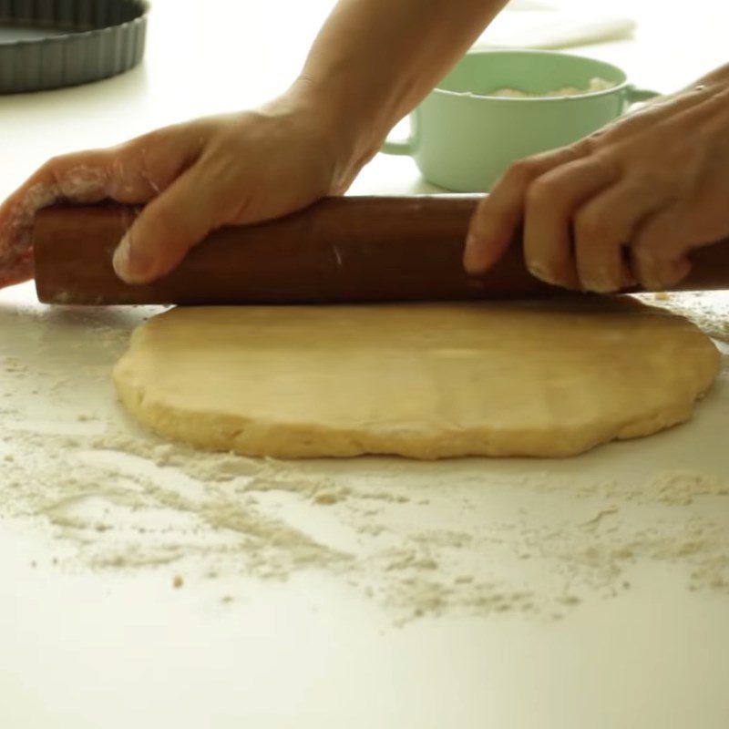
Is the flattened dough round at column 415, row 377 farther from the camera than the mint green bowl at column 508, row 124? no
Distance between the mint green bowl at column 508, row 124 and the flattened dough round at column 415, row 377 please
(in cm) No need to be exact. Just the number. 26
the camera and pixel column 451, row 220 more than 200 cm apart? no
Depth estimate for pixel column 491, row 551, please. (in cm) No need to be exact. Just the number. 70
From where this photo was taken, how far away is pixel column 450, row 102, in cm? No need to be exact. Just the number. 100
